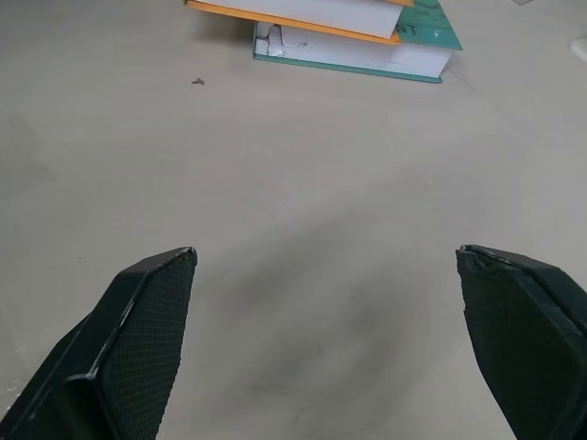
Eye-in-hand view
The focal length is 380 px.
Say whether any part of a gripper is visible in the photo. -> Yes, it is.
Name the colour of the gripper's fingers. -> Black.
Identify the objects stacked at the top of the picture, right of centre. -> They are hardcover books.
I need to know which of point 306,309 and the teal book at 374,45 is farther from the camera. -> the teal book at 374,45
